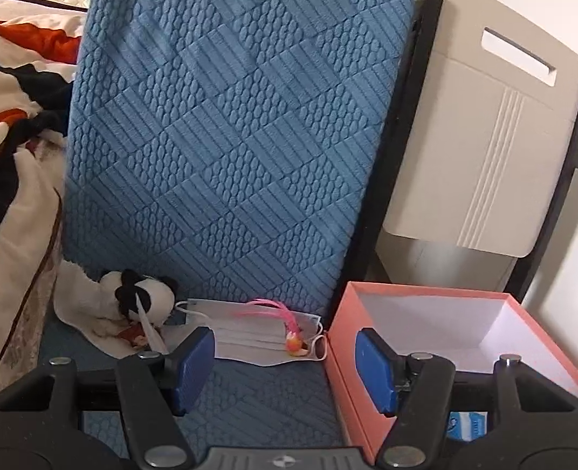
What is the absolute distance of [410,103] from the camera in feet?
1.401

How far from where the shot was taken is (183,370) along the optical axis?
0.099m

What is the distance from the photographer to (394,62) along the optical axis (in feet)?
1.317

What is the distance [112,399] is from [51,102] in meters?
0.590

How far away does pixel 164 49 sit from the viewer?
0.375 meters

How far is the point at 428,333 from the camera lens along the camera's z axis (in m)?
0.566

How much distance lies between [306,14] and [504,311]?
1.697 ft

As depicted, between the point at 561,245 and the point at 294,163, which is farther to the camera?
the point at 561,245

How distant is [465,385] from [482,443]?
0.037 meters

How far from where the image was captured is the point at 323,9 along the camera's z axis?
1.243ft

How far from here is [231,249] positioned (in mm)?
480

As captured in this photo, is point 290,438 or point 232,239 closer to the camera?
point 290,438

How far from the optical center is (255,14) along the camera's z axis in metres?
0.373

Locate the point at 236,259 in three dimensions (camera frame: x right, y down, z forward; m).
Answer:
(-0.064, 0.029, 0.487)

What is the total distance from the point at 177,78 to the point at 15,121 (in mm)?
241

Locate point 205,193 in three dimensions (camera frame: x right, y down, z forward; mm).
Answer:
(-94, -46, 445)

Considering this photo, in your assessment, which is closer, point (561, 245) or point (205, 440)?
point (205, 440)
